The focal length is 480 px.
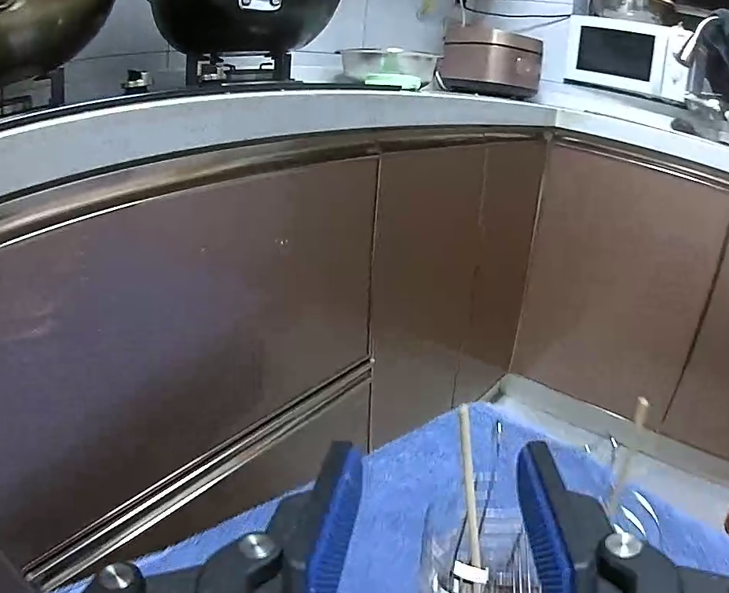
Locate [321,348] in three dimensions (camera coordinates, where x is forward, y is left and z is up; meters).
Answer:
(0.630, 0.057, -0.067)

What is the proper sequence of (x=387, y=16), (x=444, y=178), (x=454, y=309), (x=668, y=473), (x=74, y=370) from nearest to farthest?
(x=74, y=370) → (x=444, y=178) → (x=454, y=309) → (x=668, y=473) → (x=387, y=16)

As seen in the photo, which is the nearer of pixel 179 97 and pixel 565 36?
pixel 179 97

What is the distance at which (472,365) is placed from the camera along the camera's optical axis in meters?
1.067

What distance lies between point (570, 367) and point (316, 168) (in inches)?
35.90

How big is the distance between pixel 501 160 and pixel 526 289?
42.7 cm

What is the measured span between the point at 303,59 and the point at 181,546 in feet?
3.549

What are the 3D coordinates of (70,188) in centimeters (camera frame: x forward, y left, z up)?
(31.7, 23.2, 8.5)

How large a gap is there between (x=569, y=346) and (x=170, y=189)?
40.65 inches

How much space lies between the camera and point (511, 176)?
0.909 m

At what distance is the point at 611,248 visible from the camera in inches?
38.67

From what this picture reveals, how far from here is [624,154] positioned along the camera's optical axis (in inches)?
35.26

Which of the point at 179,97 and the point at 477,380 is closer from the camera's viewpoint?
the point at 179,97

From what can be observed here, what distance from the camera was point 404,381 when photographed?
0.831 m

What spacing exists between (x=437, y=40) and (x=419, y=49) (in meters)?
0.103

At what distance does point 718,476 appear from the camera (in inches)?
35.74

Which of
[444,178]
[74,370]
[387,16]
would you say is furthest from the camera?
[387,16]

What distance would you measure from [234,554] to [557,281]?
1140 millimetres

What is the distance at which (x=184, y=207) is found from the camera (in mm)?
411

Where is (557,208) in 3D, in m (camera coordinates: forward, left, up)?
(1.046, -0.444, 0.211)

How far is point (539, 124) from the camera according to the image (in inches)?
35.88

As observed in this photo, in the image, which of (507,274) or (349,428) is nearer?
(349,428)

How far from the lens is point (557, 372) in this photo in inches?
46.40
